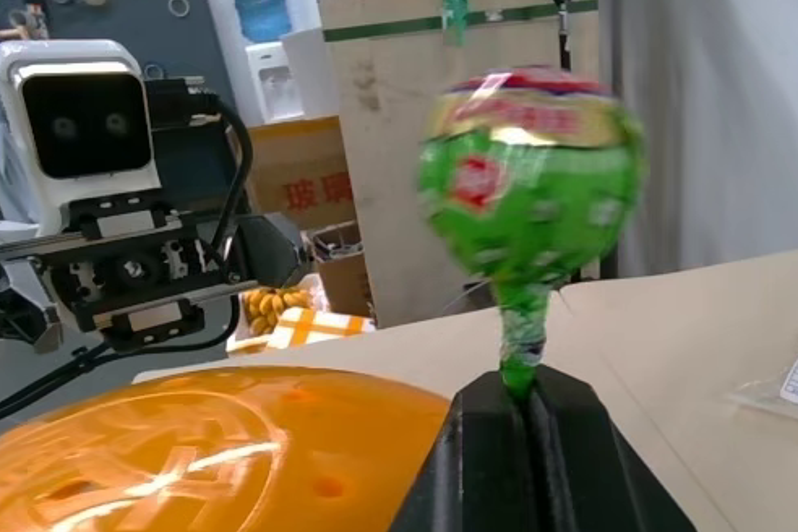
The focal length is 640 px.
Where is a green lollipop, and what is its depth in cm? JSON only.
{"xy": [532, 153], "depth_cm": 8.4}
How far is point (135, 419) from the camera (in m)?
0.125
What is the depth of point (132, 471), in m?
0.112
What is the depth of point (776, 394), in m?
0.485
